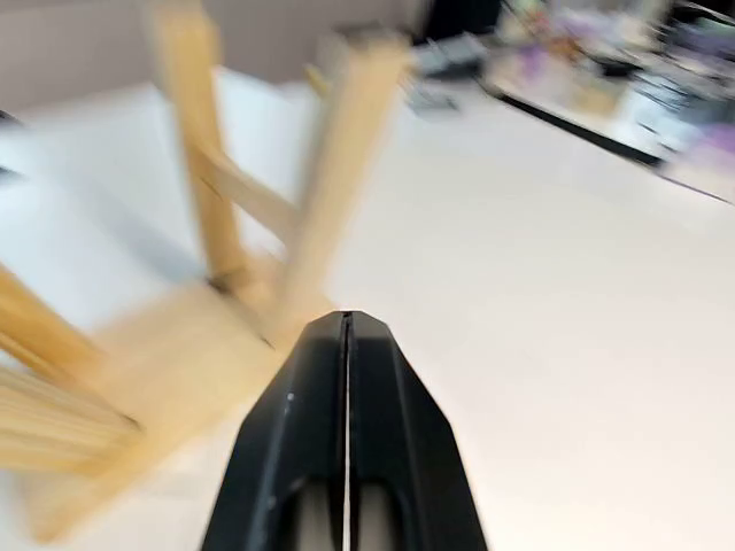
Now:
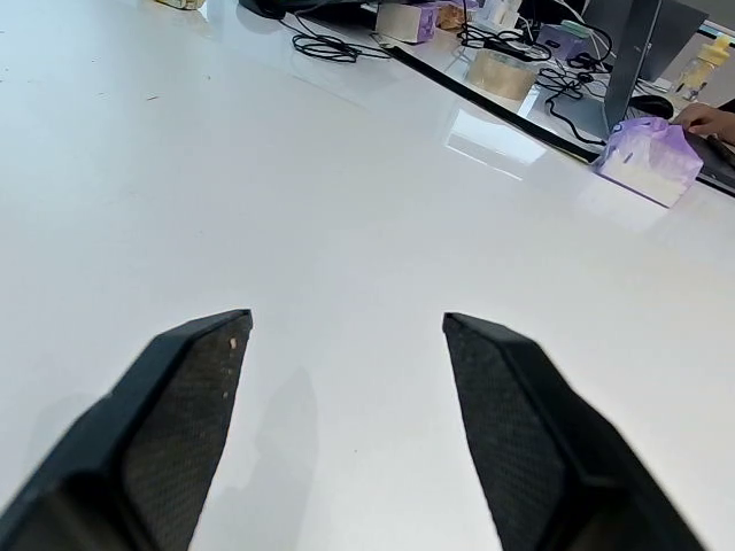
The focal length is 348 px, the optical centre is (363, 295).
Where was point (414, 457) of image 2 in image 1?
[422, 295]
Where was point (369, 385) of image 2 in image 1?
[406, 267]
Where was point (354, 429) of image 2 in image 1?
[395, 282]
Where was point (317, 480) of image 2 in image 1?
[376, 296]
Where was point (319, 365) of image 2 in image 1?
[383, 257]
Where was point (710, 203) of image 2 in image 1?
out of view
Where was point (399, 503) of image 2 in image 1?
[411, 308]
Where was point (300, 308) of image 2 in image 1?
[376, 232]
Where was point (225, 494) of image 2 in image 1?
[339, 294]
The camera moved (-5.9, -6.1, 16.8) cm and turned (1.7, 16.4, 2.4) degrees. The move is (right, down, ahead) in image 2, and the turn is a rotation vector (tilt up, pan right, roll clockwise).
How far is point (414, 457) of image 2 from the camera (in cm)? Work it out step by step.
In image 1: (422, 295)
Lens distortion: small
Corrected for the turn = (422, 295) rotated by (-1.7, -16.4, -2.4) degrees = (322, 305)
Shift in y = 305 − 457 = -152 px
Pixels from centre = 305 − 295 = 10 px
Depth = (focal length × move down − pixels from centre × move ahead) ÷ shift = (348 × (-6.1) − 10 × 16.8) ÷ (-152) = (-2122.8 − 168) ÷ (-152) = -2290.8 ÷ (-152) = 15.1 cm
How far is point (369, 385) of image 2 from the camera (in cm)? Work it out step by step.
In image 1: (406, 267)
Lens distortion: small
Corrected for the turn = (406, 267) rotated by (-1.7, -16.4, -2.4) degrees = (305, 278)
Shift in y = 278 − 385 = -107 px
Pixels from centre = 278 − 295 = -17 px
Depth = (focal length × move down − pixels from centre × move ahead) ÷ shift = (348 × (-6.1) − (-17) × 16.8) ÷ (-107) = (-2122.8 − (-285.6)) ÷ (-107) = -1837.2 ÷ (-107) = 17.2 cm
